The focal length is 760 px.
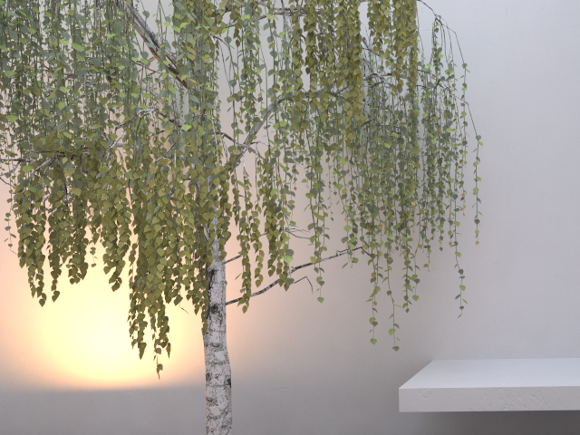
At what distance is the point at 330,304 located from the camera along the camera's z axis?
4.00 metres

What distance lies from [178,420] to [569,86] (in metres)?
2.59

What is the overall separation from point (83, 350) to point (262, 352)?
3.05ft

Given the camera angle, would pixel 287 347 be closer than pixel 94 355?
Yes

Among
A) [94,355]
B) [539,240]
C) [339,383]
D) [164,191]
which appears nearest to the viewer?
[164,191]

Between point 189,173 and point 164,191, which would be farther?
point 189,173

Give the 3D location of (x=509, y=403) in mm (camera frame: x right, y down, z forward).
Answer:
(852, 751, 2991)

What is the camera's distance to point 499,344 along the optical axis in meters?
3.68

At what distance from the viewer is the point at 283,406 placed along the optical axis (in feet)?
13.4

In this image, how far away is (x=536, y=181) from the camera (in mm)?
3622

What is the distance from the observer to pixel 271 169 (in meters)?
2.70

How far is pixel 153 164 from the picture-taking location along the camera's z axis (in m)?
2.61

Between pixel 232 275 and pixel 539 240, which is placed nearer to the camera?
pixel 539 240

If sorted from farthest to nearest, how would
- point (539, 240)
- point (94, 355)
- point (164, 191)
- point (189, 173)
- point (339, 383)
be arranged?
point (94, 355), point (339, 383), point (539, 240), point (189, 173), point (164, 191)

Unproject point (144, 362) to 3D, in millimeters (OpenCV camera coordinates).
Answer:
(-711, 752, 4356)

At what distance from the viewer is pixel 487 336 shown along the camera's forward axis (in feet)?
12.1

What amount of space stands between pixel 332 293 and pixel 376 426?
72 cm

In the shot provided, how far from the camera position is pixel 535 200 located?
3.62m

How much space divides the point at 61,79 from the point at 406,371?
6.61 feet

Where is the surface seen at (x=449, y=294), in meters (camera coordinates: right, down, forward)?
(0.74, 0.37, 3.78)

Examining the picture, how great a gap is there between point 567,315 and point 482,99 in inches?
45.2

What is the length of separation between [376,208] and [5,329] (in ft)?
7.68

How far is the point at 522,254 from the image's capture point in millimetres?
3641
